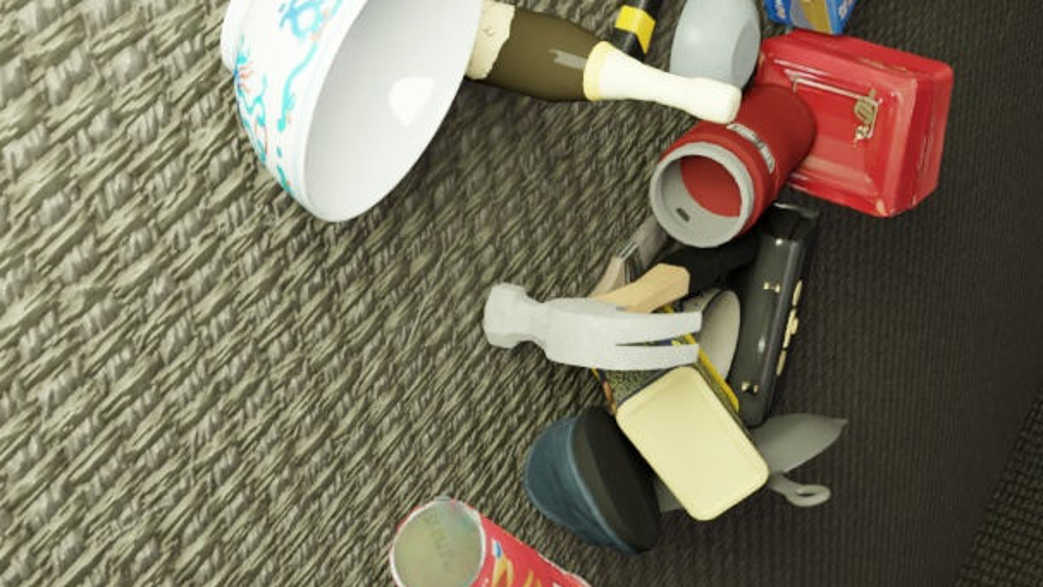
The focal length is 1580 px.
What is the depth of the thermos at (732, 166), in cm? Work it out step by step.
Opposite edges: (666, 231), (799, 98)
Physical size across the view ≈ 14.8 cm
Size in the image = √((799 - 666)² + (231 - 98)²) = 188 px
Depth = focal length × physical size / size in the image = 1580 × 14.8 / 188 = 124.4 cm
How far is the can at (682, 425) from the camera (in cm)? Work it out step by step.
Opposite edges: (656, 377), (736, 505)
Physical size across the view ≈ 11.2 cm
Size in the image = √((736 - 656)² + (505 - 377)²) = 151 px
Depth = focal length × physical size / size in the image = 1580 × 11.2 / 151 = 117.2 cm
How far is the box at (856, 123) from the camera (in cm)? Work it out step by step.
Opposite edges: (756, 79), (954, 79)
Physical size across the view ≈ 16.8 cm
Size in the image = 954 - 756 = 198 px
Depth = focal length × physical size / size in the image = 1580 × 16.8 / 198 = 134.1 cm
